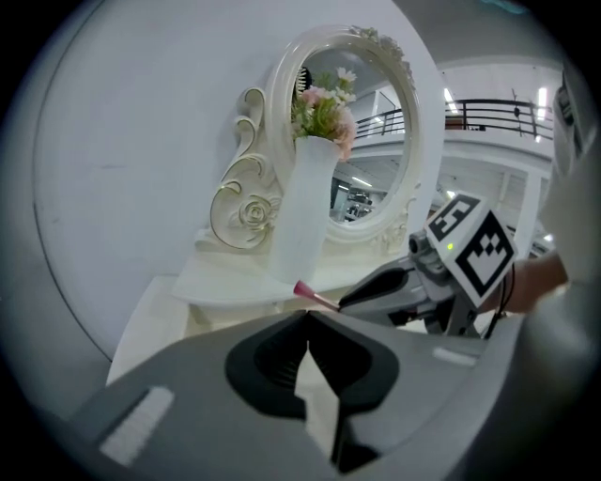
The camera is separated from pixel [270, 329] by 7 cm.
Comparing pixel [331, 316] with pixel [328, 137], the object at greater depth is pixel [328, 137].
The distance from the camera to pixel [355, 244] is 41 cm.
